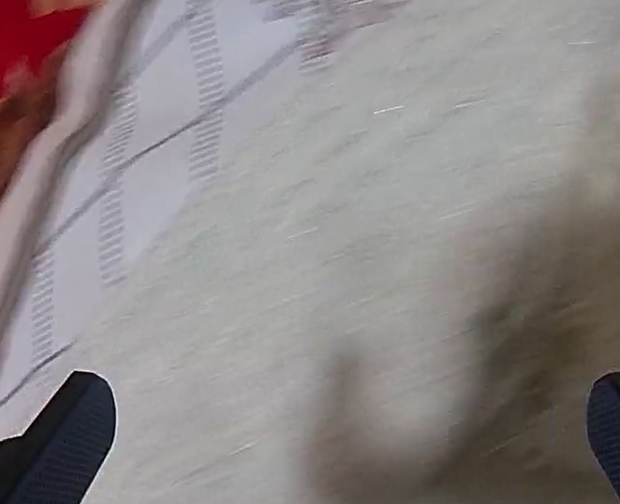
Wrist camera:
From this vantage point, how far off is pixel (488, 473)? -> about 18.3 cm
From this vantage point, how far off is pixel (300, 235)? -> about 23.1 cm
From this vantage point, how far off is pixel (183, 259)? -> about 24.8 cm
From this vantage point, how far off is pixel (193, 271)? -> about 24.5 cm
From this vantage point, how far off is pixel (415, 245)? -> about 21.4 cm
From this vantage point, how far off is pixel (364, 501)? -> about 18.9 cm
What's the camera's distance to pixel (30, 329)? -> about 27.6 cm
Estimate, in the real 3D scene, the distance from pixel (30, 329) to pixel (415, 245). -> about 20.1 cm
